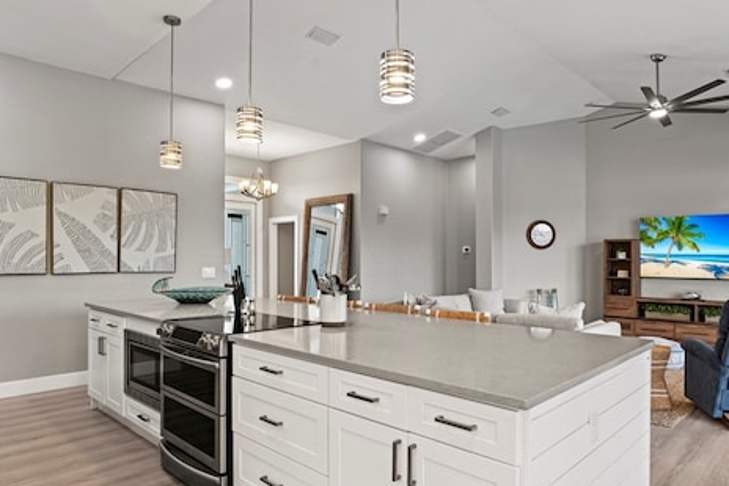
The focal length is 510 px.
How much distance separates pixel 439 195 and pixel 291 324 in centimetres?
678

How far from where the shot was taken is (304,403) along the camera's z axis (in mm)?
2079

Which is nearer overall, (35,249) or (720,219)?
(35,249)

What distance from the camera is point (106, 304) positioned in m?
4.00

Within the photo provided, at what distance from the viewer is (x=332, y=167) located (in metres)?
8.18

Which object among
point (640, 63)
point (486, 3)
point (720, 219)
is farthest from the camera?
point (720, 219)

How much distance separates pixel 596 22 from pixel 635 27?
34 cm

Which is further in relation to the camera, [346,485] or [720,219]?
[720,219]

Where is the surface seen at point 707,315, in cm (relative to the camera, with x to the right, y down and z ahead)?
(475, 100, 695)

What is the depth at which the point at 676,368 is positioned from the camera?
5160 mm

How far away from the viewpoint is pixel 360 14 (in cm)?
451

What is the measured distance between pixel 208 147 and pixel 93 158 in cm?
127

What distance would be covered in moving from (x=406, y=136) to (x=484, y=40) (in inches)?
105

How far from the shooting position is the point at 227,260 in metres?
4.18

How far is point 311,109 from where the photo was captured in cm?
638

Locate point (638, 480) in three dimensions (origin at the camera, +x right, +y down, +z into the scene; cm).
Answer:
(121, 105, 219)

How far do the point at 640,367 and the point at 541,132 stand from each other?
686 cm

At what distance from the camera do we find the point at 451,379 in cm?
161

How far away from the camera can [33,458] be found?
3.18 m

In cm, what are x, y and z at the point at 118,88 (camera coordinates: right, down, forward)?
(-256, -160, 541)

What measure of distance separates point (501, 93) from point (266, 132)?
332 centimetres

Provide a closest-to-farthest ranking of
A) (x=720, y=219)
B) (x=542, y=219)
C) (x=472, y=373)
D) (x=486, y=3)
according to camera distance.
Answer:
(x=472, y=373), (x=486, y=3), (x=720, y=219), (x=542, y=219)

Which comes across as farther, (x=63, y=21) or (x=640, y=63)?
(x=640, y=63)
